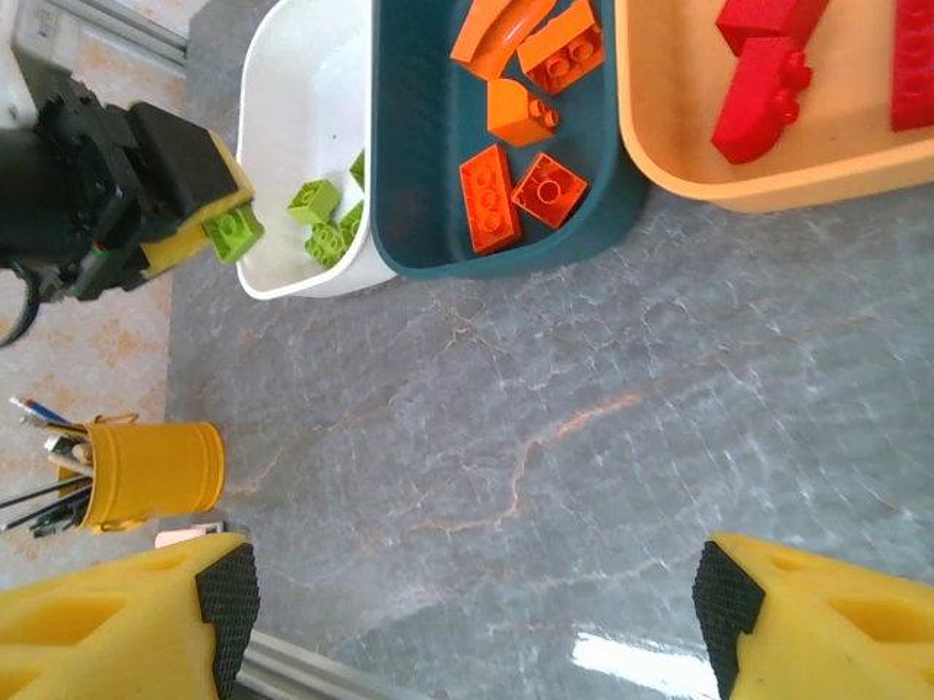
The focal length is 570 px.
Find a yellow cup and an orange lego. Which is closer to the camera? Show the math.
Yellow cup: pixel (153, 470), depth ≈ 50.9 cm
Orange lego: pixel (559, 54), depth ≈ 32.7 cm
Comparison: 32.7 < 50.9
Closer to the camera: orange lego
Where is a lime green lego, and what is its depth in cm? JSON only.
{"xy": [235, 229], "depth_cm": 31.5}
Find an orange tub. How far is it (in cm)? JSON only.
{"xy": [832, 130], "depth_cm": 25.5}
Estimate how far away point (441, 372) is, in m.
0.393
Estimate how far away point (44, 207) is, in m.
0.227
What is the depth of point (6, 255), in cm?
22.6
